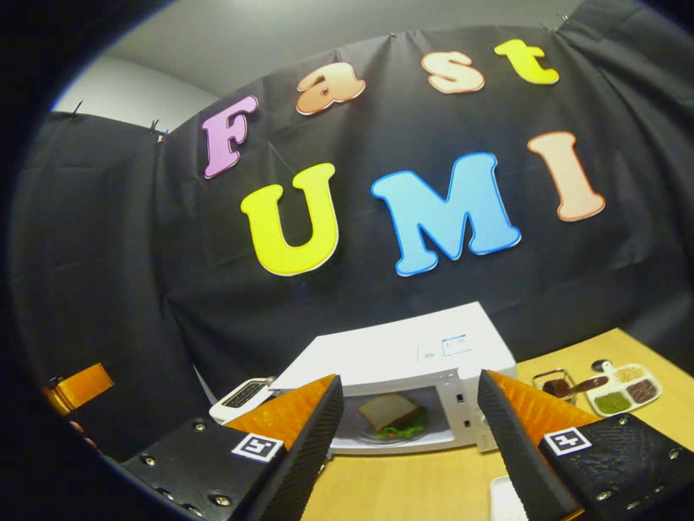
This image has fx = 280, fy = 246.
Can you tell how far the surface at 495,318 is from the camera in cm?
roughly 63.3 centimetres

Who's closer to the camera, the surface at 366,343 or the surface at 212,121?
the surface at 366,343

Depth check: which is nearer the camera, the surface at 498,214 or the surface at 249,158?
the surface at 498,214

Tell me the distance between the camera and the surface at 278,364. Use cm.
roughly 80.6 centimetres

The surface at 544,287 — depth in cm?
roughly 58.5 centimetres

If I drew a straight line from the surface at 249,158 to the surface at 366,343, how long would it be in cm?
roughly 74.1 centimetres

